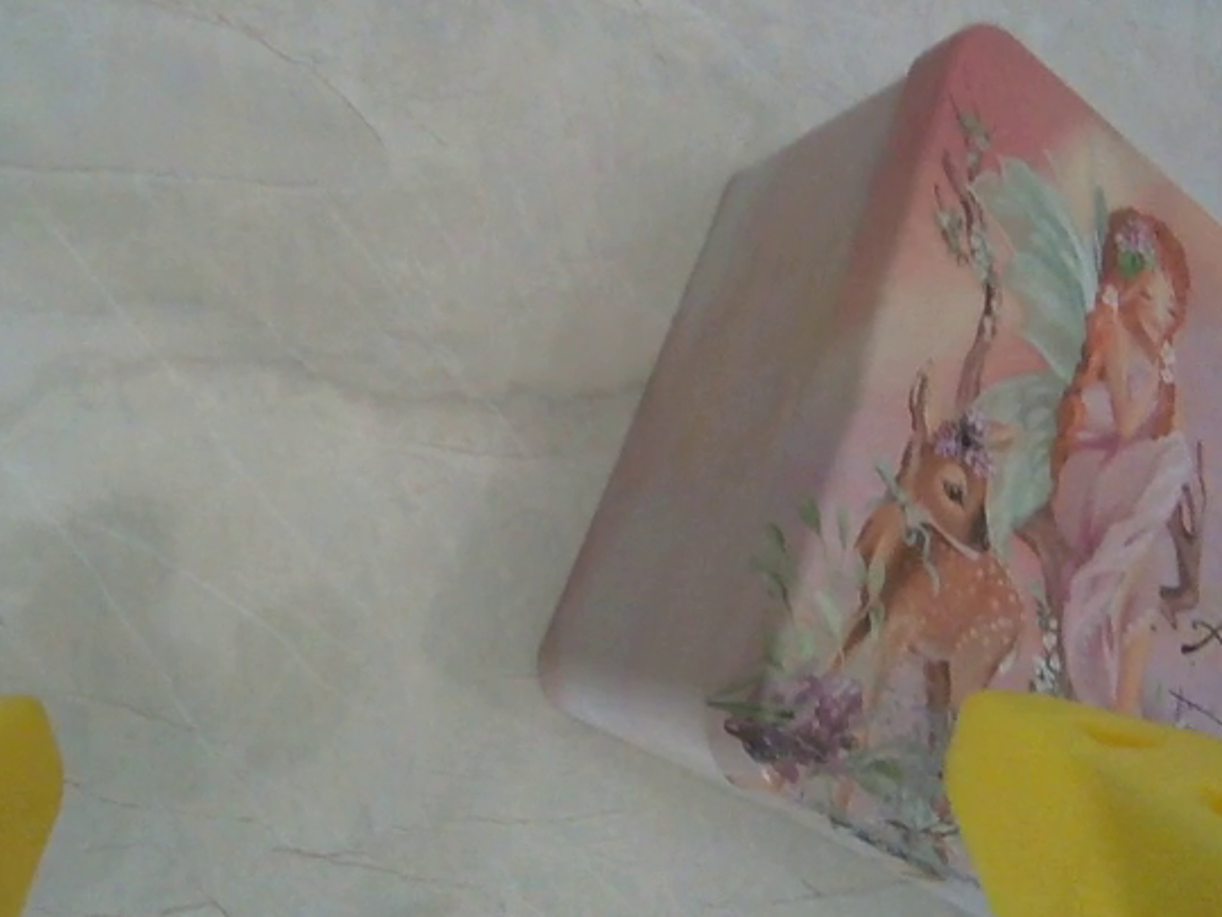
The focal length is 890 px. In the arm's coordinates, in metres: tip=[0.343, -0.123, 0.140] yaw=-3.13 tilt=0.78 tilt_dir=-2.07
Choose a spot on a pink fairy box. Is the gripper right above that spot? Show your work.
Pink fairy box: at (922, 476)
Spot straight below the gripper: (266, 663)
Offset right in the image ≈ 0.105 m
Offset up in the image ≈ 0.037 m
Image right, in the arm's axes = (cos(yaw), sin(yaw)) = (cos(-3.13), sin(-3.13)) = (-1.000, -0.012)
Image up, in the arm's axes = (-sin(yaw), cos(yaw)) = (0.012, -1.000)
Move = offset right × image right + offset up × image up = 0.105 × (-1.000, -0.012) + 0.037 × (0.012, -1.000) = (-0.105, -0.038) m
New position = tip + move = (0.343, -0.123) + (-0.105, -0.038) = (0.238, -0.161) m
Distance to move = √((-0.105)² + (-0.038)²) = 0.112 m
Lined up (within 0.02 m)? 0.112 ≥ 0.02, so no
